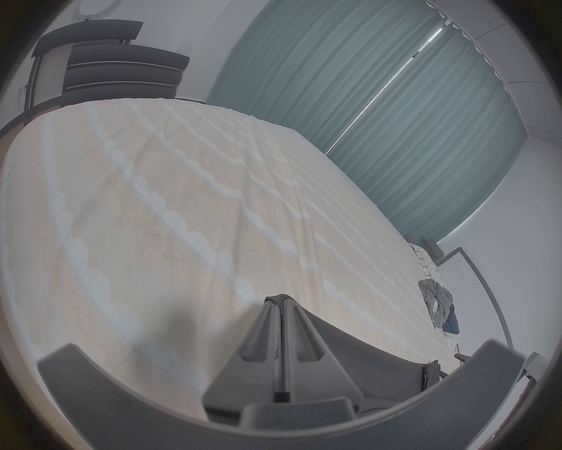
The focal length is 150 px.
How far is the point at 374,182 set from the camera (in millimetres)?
1337

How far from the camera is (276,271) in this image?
0.485ft

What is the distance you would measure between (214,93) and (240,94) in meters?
0.445

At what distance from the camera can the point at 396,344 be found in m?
0.181

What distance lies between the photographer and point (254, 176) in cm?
23.7

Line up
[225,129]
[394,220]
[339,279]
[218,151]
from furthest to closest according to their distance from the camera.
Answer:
1. [394,220]
2. [225,129]
3. [218,151]
4. [339,279]

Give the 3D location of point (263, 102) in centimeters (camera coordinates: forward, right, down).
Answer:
(137.4, -17.8, -133.7)

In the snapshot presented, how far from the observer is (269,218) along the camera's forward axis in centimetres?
19.2

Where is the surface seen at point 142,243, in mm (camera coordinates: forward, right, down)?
(87, -100, 14)

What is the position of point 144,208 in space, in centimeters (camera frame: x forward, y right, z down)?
(10.1, -11.4, -1.4)

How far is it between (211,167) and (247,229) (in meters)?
0.106

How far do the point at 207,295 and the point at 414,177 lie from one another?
182.1cm

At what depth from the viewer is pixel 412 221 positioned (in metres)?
1.353

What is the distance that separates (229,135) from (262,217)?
0.231m

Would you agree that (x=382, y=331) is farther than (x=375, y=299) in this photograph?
No

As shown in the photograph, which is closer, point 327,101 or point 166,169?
point 166,169

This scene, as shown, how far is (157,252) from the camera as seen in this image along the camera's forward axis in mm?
91

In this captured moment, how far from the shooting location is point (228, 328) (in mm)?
90

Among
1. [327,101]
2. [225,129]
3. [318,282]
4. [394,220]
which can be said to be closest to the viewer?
[318,282]

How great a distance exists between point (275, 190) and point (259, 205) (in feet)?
0.205

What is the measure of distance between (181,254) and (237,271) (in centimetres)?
4.8

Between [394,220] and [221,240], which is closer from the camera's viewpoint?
[221,240]

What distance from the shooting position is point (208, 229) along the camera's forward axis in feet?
0.429
